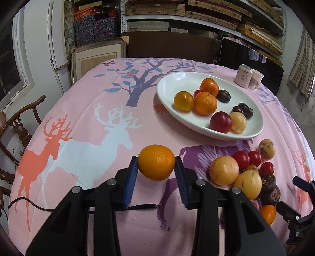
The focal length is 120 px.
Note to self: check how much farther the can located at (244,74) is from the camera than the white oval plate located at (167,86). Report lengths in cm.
approximately 7.5 centimeters
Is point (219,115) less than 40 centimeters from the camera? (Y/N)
Y
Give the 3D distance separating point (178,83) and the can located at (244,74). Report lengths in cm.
approximately 30.1 centimeters
